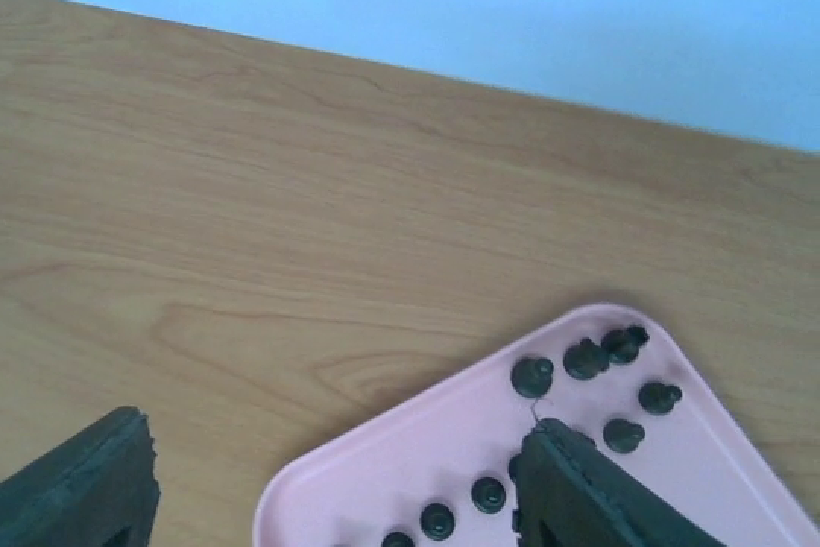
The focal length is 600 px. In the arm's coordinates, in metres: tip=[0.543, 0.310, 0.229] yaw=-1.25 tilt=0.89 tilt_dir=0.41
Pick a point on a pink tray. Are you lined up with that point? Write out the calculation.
Pink tray: pixel (359, 488)
Where the gripper would land, going straight down: (388, 492)
Offset right in the image: about -0.013 m
Offset up in the image: about 0.002 m
Image right, in the arm's axes = (cos(yaw), sin(yaw)) = (cos(-1.25), sin(-1.25)) = (0.315, -0.949)
Image up, in the arm's axes = (-sin(yaw), cos(yaw)) = (0.949, 0.315)
Move = offset right * image right + offset up * image up = -0.013 * (0.315, -0.949) + 0.002 * (0.949, 0.315) = (-0.002, 0.013) m
New position = tip + move = (0.543, 0.310) + (-0.002, 0.013) = (0.541, 0.323) m
Distance to move = sqrt((-0.002)^2 + 0.013^2) = 0.013 m
Lined up (within 0.02 m)? 0.013 < 0.02, so yes
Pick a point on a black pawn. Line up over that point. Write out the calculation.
Black pawn: pixel (623, 435)
Where the gripper would land, going straight down: (388, 492)
Offset right in the image: about 0.109 m
Offset up in the image: about 0.025 m
Image right, in the arm's axes = (cos(yaw), sin(yaw)) = (cos(-1.25), sin(-1.25)) = (0.315, -0.949)
Image up, in the arm's axes = (-sin(yaw), cos(yaw)) = (0.949, 0.315)
Move = offset right * image right + offset up * image up = 0.109 * (0.315, -0.949) + 0.025 * (0.949, 0.315) = (0.058, -0.096) m
New position = tip + move = (0.543, 0.310) + (0.058, -0.096) = (0.601, 0.214) m
Distance to move = sqrt(0.058^2 + (-0.096)^2) = 0.112 m
Lined up already (within 0.02 m)? 0.112 >= 0.02, so no
